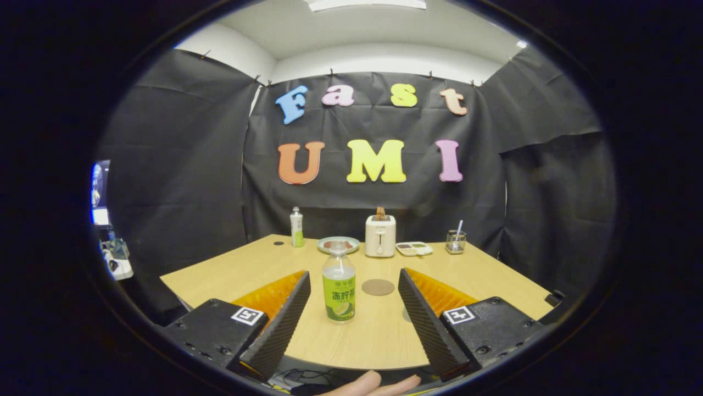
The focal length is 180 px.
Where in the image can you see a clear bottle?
(339,289)

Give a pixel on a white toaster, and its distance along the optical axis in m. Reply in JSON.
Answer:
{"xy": [380, 235], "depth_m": 0.662}

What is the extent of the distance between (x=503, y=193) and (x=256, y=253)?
1.460m

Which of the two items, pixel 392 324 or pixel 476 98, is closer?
pixel 392 324

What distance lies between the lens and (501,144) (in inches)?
33.06

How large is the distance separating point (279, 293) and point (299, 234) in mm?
741

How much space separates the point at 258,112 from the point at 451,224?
5.163 ft

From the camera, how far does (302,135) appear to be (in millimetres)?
1035

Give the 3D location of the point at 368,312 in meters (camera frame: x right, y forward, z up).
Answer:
(0.026, 0.313, -0.277)

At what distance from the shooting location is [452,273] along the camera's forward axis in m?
0.461

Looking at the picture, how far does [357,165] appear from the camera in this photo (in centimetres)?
100.8

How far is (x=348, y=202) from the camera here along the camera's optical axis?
99.4cm

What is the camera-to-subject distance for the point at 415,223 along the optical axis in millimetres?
953

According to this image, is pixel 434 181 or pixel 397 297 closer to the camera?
pixel 397 297

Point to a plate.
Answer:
[354,245]

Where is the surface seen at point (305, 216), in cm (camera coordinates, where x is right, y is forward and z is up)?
(-30.3, 101.3, -10.1)

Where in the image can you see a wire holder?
[456, 241]

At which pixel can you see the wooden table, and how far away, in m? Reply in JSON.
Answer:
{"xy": [236, 269], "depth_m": 0.443}

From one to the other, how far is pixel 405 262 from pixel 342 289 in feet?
1.369

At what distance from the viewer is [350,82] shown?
3.372 ft

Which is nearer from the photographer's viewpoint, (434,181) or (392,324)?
(392,324)

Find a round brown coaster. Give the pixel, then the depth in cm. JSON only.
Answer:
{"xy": [378, 287], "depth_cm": 42.8}

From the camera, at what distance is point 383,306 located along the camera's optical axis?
0.336 m
